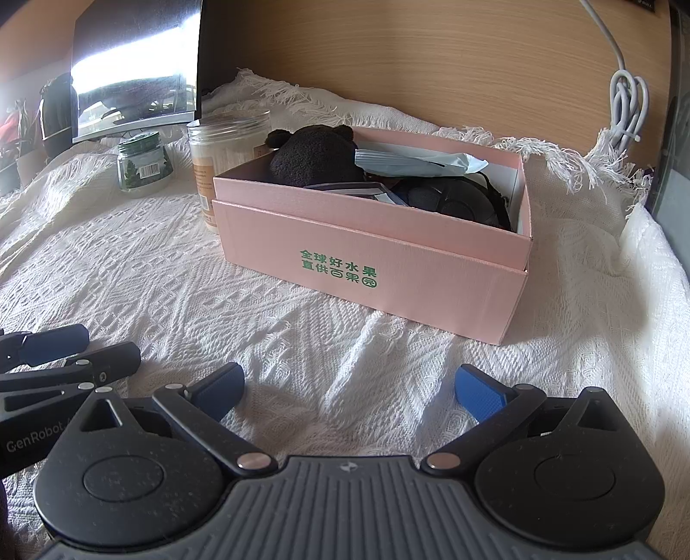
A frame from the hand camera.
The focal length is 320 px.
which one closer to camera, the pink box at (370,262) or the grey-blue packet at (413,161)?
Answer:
The pink box is closest.
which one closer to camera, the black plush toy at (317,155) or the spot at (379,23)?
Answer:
The black plush toy at (317,155) is closest.
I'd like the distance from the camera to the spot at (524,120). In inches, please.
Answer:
About 11 in from the camera.
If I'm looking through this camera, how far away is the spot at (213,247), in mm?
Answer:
Estimated at 257 mm.
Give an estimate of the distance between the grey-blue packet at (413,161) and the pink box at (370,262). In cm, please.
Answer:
About 9 cm apart.
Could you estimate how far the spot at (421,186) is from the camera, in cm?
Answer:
21 cm from the camera.
